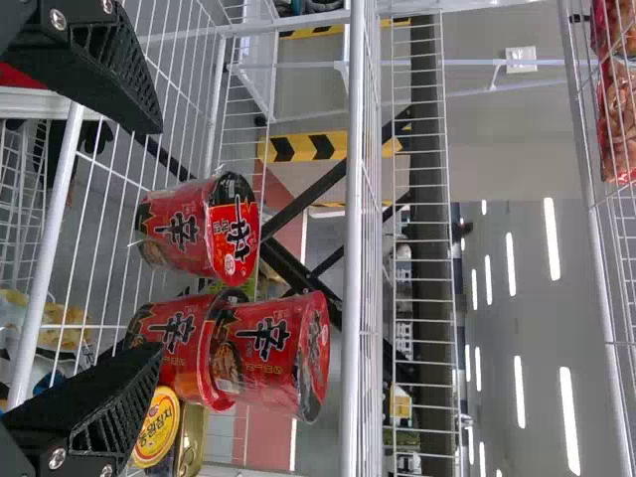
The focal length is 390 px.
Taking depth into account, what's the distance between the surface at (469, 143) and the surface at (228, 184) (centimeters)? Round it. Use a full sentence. distance from the surface at (469, 143) to the surface at (228, 184) is roughly 139 centimeters
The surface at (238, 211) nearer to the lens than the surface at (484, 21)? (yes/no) yes
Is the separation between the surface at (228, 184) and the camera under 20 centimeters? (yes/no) no
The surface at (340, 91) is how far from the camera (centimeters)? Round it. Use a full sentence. The estimated depth of the surface at (340, 91) from the camera is 181 centimeters.
